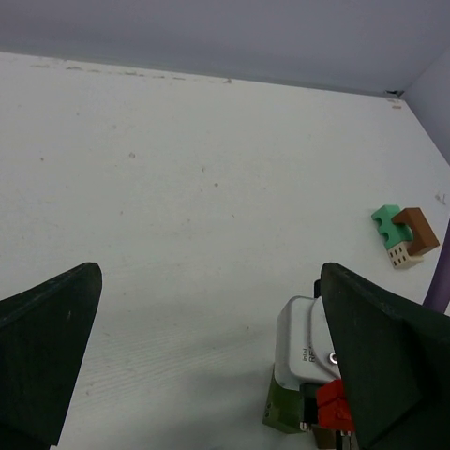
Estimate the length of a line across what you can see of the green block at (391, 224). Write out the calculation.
True size ≈ 5.9 cm
Edges: (383, 206), (399, 242)
Size in pixels = √((399 − 383)² + (242 − 206)²) = 39 px
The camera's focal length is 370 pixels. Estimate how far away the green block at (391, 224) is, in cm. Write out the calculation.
Depth = focal length × true size ÷ size in pixels = 370 × 5.9 ÷ 39 = 56.0 cm
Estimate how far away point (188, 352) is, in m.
0.347
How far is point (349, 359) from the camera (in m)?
0.119
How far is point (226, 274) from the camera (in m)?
0.407
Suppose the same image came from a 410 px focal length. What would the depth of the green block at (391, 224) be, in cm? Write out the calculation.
Depth = focal length × true size ÷ size in pixels = 410 × 5.9 ÷ 39 = 62.0 cm
